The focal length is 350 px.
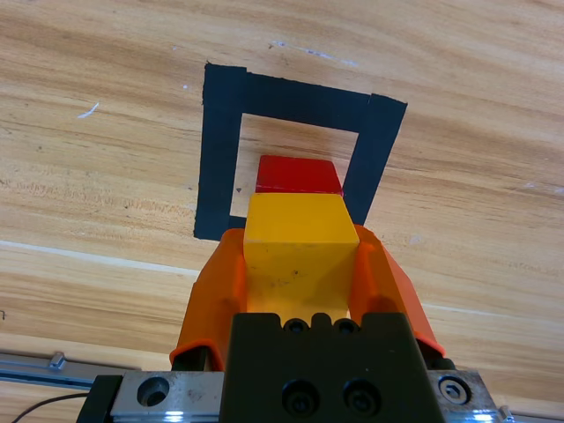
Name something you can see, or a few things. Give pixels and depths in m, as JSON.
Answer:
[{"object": "yellow cube", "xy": [300, 242], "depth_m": 0.120}, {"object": "black tape square", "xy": [220, 159], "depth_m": 0.191}, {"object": "red cube", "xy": [298, 174], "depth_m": 0.171}]

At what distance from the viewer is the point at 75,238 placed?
22.0cm

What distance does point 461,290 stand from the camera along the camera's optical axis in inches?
9.42

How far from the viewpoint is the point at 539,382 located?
11.47 inches

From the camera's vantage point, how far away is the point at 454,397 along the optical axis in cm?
7.5

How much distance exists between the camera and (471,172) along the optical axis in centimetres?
19.4

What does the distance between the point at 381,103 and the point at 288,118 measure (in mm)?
48

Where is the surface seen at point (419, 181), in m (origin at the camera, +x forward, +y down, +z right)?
(0.197, -0.022, 0.079)

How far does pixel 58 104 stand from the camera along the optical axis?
177 mm

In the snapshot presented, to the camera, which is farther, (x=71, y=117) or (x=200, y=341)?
(x=71, y=117)

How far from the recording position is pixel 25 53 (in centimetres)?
16.5

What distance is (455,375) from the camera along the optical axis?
77mm

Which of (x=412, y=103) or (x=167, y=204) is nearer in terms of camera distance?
(x=412, y=103)

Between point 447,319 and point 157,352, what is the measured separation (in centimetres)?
22.6

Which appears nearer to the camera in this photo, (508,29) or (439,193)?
(508,29)

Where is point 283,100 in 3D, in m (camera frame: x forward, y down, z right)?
(0.175, -0.060, 0.001)

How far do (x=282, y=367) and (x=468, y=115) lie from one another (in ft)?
0.549

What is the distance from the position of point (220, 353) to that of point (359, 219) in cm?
14.0
